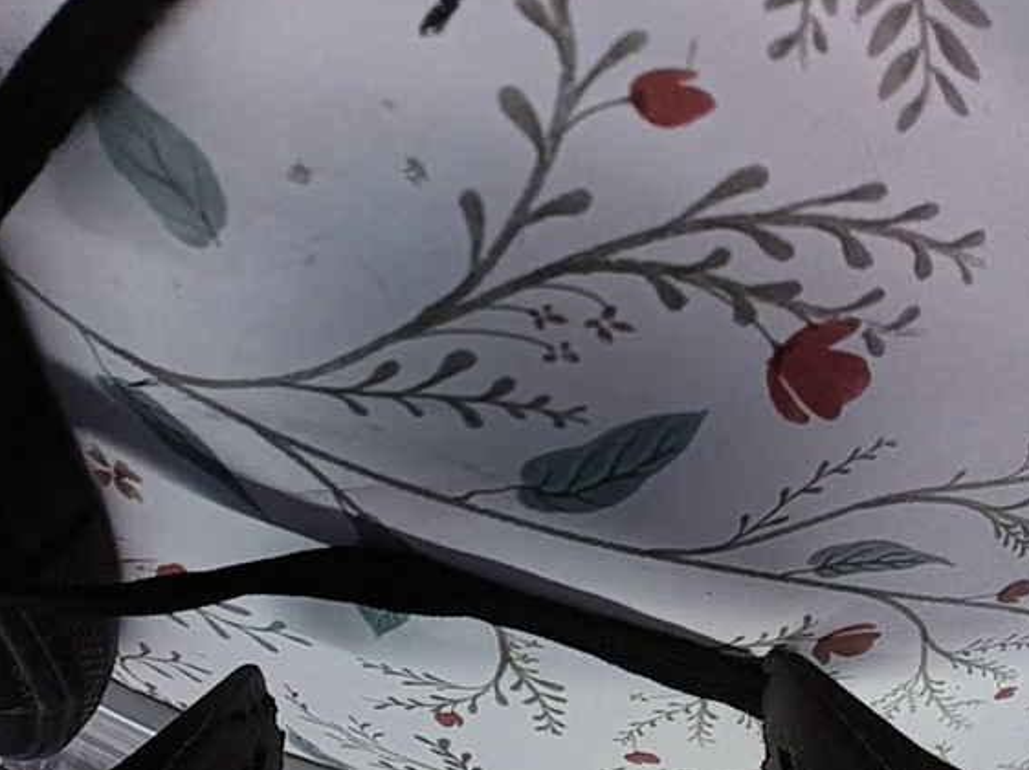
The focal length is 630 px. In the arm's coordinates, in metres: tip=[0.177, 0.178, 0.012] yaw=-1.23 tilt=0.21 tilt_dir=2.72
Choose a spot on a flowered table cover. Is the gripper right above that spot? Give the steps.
Flowered table cover: pixel (650, 277)
Spot straight below the gripper: (526, 668)
Error right in the picture ≈ 0.011 m
Error up in the picture ≈ 0.071 m
Picture right, in the arm's axes = (cos(yaw), sin(yaw)) = (cos(-1.23), sin(-1.23)) = (0.334, -0.942)
Picture up, in the arm's axes = (-sin(yaw), cos(yaw)) = (0.942, 0.334)
Move = error right * picture right + error up * picture up = 0.011 * (0.334, -0.942) + 0.071 * (0.942, 0.334) = (0.071, 0.013) m
New position = tip + move = (0.177, 0.178) + (0.071, 0.013) = (0.248, 0.191) m
Length of the move = sqrt(0.071^2 + 0.013^2) = 0.072 m
Lined up (within 0.02 m)? 0.072 >= 0.02, so no
